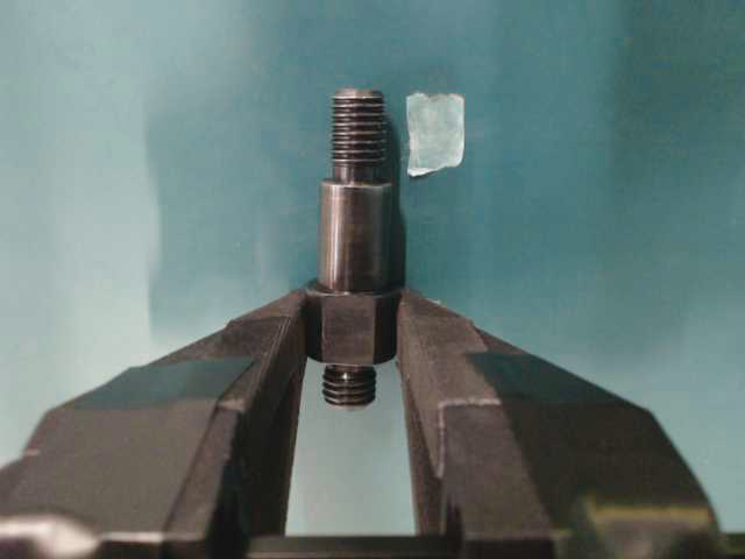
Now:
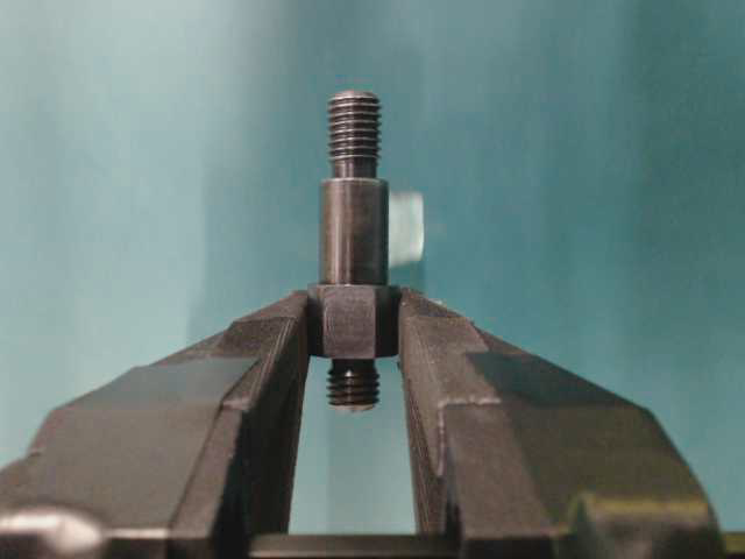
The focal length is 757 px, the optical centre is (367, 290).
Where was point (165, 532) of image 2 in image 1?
on the gripper
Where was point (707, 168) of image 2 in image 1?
out of view
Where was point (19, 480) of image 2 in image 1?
on the gripper
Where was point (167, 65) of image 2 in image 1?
out of view
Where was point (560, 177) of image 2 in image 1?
[639, 68]
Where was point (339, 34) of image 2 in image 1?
out of view
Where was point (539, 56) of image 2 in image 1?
out of view
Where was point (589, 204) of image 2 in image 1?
[672, 103]
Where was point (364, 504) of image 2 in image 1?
[386, 438]
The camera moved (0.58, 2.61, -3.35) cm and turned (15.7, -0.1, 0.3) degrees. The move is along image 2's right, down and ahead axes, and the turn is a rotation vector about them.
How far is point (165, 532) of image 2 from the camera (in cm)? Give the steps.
Match in image 1: it moves with the camera, so can't triangulate
Estimated depth ~ 6.2 cm
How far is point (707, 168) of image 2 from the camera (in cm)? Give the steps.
Match in image 1: out of view, so can't triangulate
Estimated depth ~ 18.8 cm
